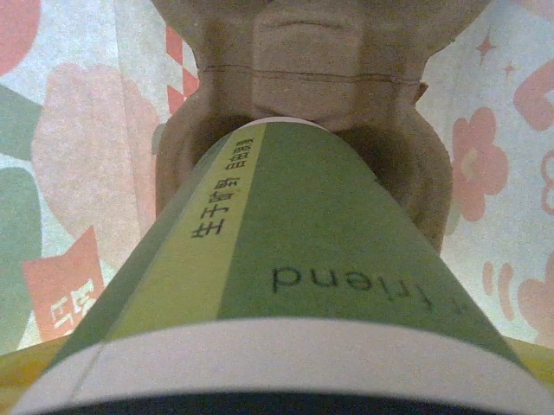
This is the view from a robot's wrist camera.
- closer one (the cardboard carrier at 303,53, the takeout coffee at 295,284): The takeout coffee.
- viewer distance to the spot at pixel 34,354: 6.7 cm.
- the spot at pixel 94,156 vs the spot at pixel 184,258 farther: The spot at pixel 94,156.
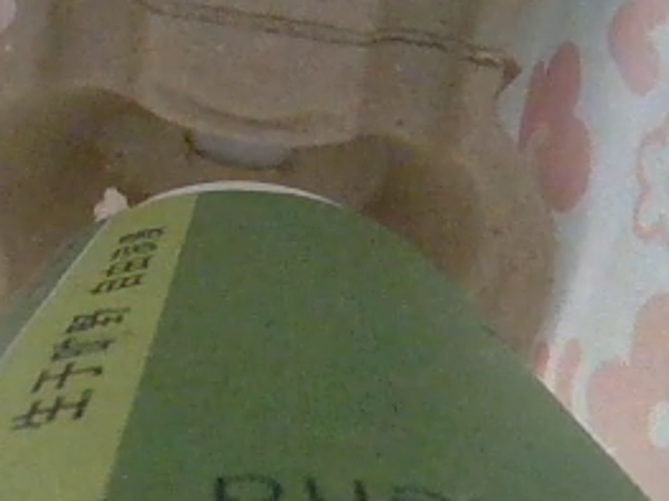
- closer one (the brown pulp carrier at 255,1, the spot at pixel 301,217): The spot at pixel 301,217.
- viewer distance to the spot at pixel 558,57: 16.9 cm.
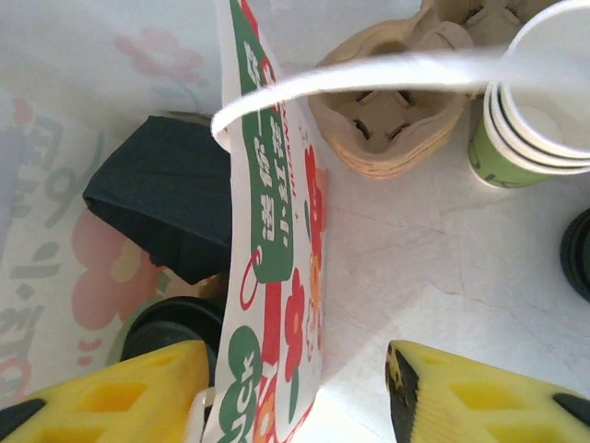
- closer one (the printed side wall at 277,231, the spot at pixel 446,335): The printed side wall at 277,231.
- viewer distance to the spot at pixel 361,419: 32.4 cm.
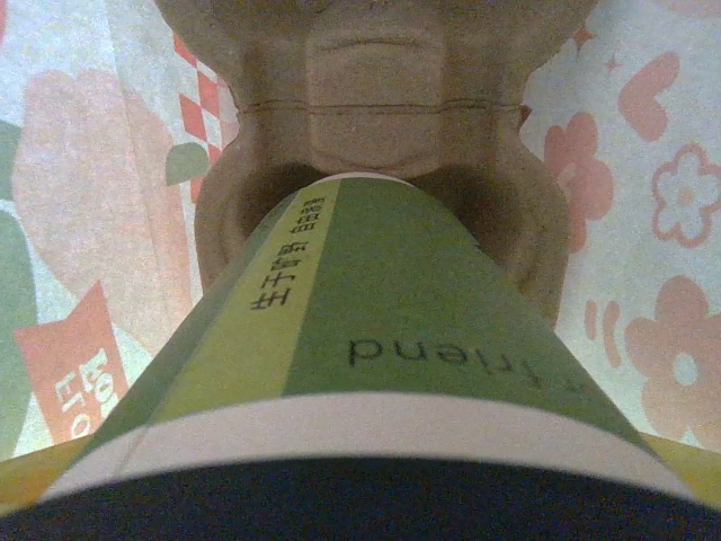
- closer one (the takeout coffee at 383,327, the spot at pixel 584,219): The takeout coffee at 383,327.
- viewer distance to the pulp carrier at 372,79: 14.1 cm.
